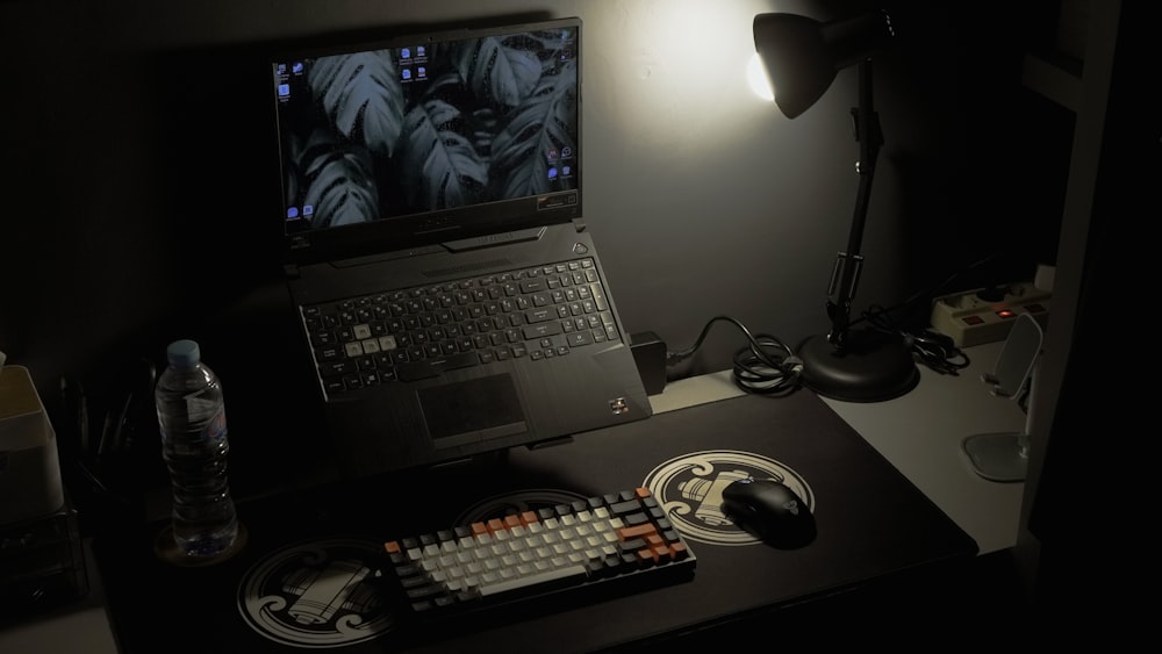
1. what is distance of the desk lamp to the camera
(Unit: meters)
Approximately 2.21m
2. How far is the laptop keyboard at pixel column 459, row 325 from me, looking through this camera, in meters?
Approximately 2.22m
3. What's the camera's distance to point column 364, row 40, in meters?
Approximately 2.15m
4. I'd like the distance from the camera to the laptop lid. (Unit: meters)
Approximately 2.17m
